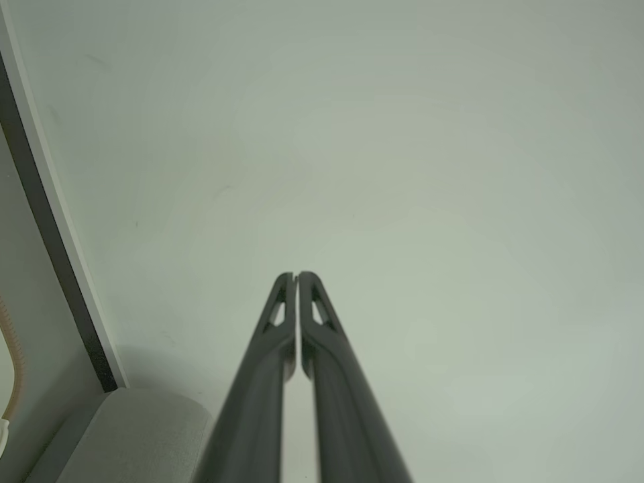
Operator: What depth does the camera see the point at [190, 370] at (millimetres)? Reply in plain English.
Robot: The distance between the lens and the point at [190, 370] is 778 mm.
Operator: Would you say the point at [508, 317] lies more than 2000 mm from where the camera is? Write 1 for yes and 0 for no.
Robot: 0
Operator: distance from the point at [279, 173] to the point at [634, 357] (millimetres)? Reply in plain English.
Robot: The distance from the point at [279, 173] to the point at [634, 357] is 982 mm.
Operator: Pick the farther one: the point at [157, 314] or the point at [279, 173]. Reply in plain English.
Robot: Ranking the point at [157, 314] and the point at [279, 173] by depth, the farther comes out as the point at [157, 314].
